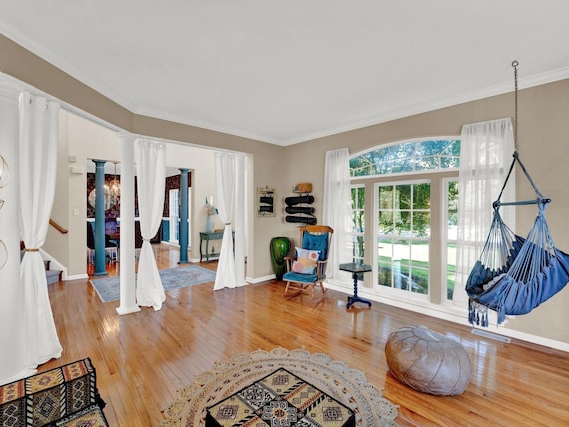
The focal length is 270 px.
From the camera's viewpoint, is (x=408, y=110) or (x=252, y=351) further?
(x=408, y=110)

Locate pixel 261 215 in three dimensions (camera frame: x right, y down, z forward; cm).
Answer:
(-45, 4, 538)

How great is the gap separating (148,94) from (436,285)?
176 inches

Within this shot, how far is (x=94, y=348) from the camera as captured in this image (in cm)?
279

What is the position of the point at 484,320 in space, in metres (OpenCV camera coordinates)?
(1.90, 1.02, 2.58)

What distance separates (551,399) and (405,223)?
239cm

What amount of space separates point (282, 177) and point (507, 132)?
12.2 feet

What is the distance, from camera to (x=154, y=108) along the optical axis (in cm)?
383

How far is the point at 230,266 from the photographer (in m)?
4.92

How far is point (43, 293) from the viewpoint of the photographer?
2.54m

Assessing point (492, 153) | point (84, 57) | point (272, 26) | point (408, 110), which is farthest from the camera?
point (408, 110)

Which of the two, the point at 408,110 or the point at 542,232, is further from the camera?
the point at 408,110

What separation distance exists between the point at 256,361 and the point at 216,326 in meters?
0.97

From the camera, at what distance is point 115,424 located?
1831 mm

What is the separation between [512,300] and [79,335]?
14.3 ft

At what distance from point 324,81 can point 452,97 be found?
1688 millimetres

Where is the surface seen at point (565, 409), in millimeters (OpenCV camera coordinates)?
(2034, 1419, 1966)

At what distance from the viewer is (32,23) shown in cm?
210

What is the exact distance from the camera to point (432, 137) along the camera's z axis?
3.66m

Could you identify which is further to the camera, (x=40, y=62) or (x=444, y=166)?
(x=444, y=166)

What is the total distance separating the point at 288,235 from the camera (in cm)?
564

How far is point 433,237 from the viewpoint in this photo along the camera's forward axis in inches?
146

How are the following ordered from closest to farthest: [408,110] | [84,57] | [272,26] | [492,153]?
1. [272,26]
2. [84,57]
3. [492,153]
4. [408,110]
